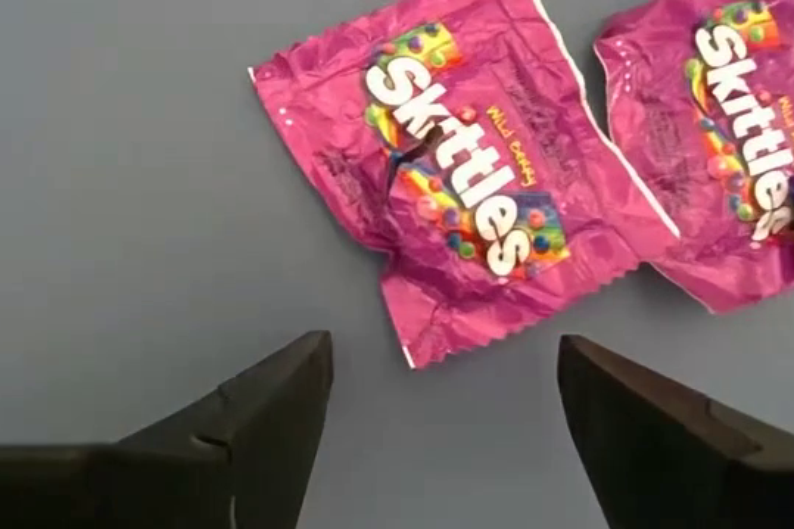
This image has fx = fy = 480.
Seen by the camera, which item is not farther right, the pink packet at column 467, row 171 or the magenta-pink packet at column 729, row 111? Return JSON. Answer: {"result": "the pink packet"}
After a horizontal flip of the picture, which one should I tell a viewer is the rightmost, the magenta-pink packet at column 729, row 111 or the pink packet at column 467, row 171? Return JSON. Answer: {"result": "the pink packet"}
